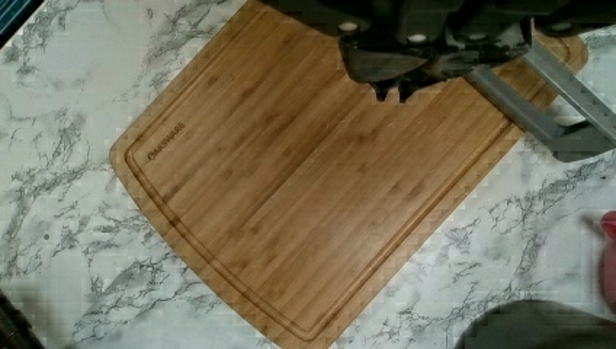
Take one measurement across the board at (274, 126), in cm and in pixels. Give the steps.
Real size ≈ 29.7 cm
Endpoints: (197, 56), (412, 252)
Size in the image = √((412 − 197)² + (252 − 56)²) = 291 px
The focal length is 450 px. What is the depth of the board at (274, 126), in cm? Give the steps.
Distance = focal length × real size / size in the image = 450 × 29.7 / 291 = 45.9 cm
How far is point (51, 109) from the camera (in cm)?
50.3
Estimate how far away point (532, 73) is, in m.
0.424
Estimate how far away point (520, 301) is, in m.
0.415
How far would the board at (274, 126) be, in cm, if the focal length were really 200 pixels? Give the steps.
Distance = focal length × real size / size in the image = 200 × 29.7 / 291 = 20.4 cm
